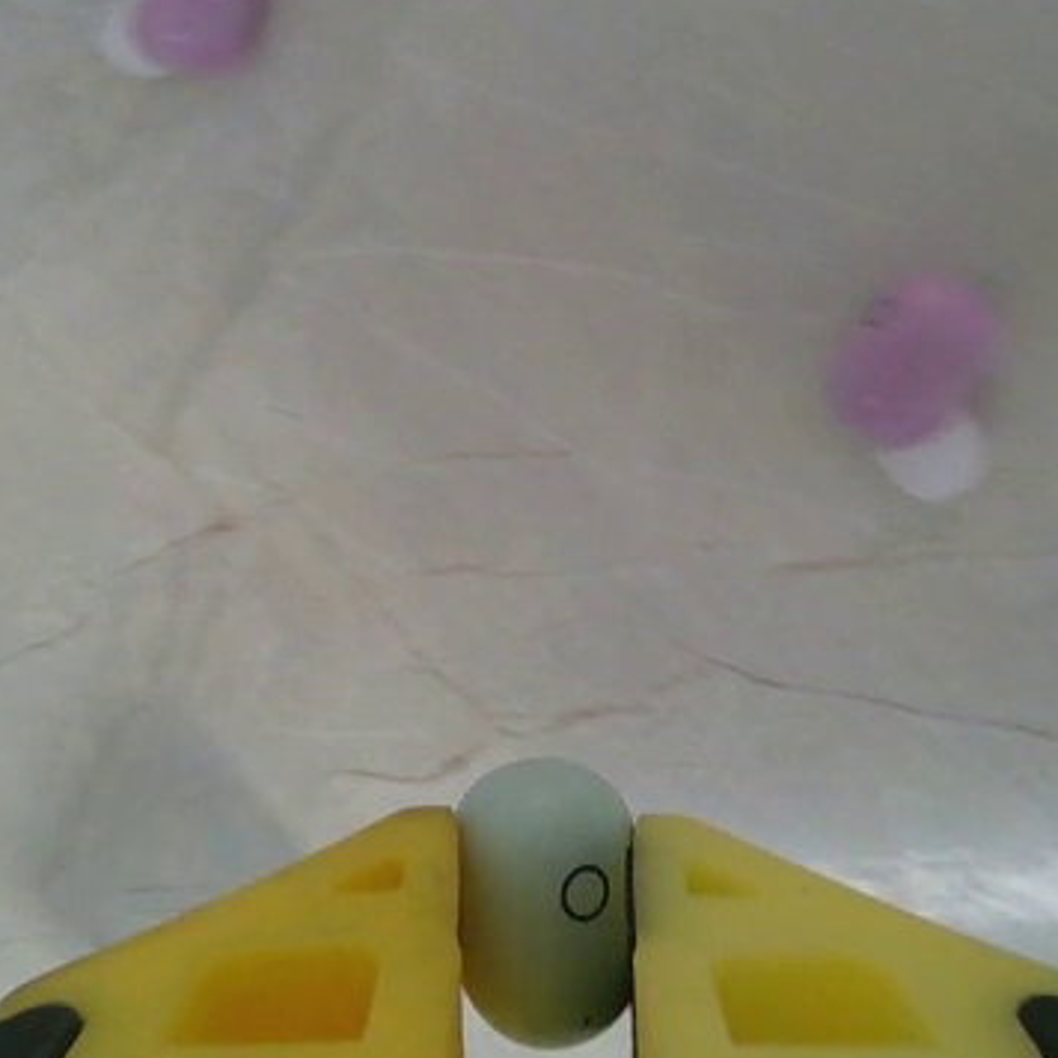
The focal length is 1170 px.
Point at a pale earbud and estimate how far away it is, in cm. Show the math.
Location: (542, 928)
Endpoints: (545, 759), (545, 1047)
Size in the image = 1047 - 759 = 288 px
Real size ≈ 2.1 cm
Distance from the camera = focal length · real size / size in the image = 1170 · 2.1 / 288 = 8.5 cm
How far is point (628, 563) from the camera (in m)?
0.167
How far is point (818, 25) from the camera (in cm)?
14.6
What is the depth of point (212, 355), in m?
0.187
